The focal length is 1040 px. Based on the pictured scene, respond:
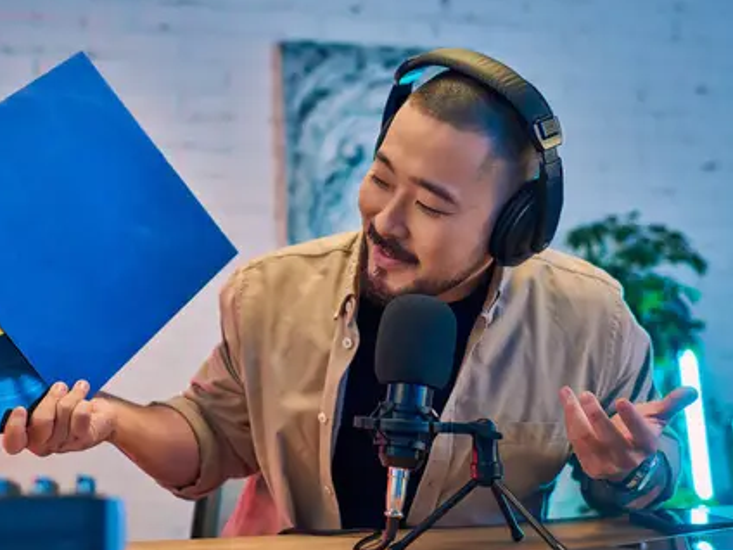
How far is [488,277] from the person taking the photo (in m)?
1.57

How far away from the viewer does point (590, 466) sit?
1236 mm

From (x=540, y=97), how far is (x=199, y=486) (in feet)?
2.39

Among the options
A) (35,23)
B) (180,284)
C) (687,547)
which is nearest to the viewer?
(687,547)

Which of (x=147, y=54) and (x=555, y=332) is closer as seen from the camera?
(x=555, y=332)

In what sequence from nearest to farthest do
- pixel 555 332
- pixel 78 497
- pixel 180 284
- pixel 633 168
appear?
pixel 78 497, pixel 180 284, pixel 555 332, pixel 633 168

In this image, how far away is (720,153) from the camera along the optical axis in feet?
12.3

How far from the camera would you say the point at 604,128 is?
11.9 ft

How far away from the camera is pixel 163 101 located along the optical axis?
3.20 m

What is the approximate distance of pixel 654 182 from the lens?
3668 mm

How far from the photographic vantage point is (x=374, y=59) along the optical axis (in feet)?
11.0

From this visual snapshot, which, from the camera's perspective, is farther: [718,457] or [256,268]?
[718,457]

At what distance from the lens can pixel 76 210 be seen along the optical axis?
1230mm

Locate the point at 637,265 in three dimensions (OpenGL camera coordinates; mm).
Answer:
(816, 29, -3165)

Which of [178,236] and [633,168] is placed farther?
[633,168]

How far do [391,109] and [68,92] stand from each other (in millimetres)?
472

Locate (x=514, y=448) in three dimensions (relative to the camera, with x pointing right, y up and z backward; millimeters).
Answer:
(209, -246, -1485)

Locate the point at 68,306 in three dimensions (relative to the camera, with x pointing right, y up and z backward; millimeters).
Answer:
(-349, -37, -1212)

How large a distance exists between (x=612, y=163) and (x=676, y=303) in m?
0.69

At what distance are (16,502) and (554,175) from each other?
3.00ft

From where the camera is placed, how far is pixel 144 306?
1.26 meters

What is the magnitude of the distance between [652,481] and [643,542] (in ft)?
0.79

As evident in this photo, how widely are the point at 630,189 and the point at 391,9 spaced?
1034mm
